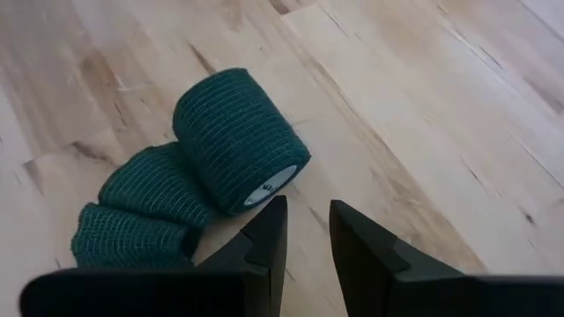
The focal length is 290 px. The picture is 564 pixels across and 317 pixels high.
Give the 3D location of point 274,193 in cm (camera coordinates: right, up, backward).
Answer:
(-0.5, -1.7, -14.7)

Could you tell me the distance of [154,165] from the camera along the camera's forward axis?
0.387 ft

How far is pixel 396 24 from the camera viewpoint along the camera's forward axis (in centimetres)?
21.6

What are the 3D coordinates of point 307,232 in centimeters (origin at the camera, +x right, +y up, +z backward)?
(1.2, -3.7, -14.7)

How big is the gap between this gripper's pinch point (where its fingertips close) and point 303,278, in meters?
0.048

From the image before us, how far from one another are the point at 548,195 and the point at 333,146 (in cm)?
14.1

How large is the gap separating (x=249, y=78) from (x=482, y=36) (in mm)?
208

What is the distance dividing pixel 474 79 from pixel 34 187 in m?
0.277

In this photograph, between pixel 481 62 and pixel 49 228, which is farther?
pixel 481 62

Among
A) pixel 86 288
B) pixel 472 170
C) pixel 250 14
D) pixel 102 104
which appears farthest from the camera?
pixel 250 14

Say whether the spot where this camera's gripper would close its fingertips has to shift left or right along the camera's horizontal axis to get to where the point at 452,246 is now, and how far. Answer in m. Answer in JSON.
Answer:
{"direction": "right", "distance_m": 0.082}

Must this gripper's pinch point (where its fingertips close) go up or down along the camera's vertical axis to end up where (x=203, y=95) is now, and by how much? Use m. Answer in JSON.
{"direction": "up", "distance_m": 0.045}

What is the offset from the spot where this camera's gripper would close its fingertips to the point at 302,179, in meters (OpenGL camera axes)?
(0.000, 0.008, -0.048)

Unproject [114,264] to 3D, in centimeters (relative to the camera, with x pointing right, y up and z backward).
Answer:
(-6.4, -3.9, -10.6)

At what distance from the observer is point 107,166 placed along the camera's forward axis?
0.143m

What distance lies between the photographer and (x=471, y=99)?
19.8cm

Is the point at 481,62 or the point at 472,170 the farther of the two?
the point at 481,62

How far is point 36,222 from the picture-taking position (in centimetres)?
12.9

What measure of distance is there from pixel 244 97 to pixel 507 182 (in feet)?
0.560

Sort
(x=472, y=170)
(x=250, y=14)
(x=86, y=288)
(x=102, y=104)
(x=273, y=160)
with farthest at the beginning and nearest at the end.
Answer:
(x=250, y=14)
(x=472, y=170)
(x=102, y=104)
(x=273, y=160)
(x=86, y=288)

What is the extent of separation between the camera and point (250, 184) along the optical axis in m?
0.113

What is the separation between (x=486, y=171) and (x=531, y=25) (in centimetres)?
16.2

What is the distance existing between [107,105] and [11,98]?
47 millimetres

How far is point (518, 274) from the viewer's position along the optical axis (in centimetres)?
15.5

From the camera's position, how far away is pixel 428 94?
7.64 inches

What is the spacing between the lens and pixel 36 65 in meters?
0.159

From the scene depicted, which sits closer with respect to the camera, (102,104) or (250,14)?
(102,104)
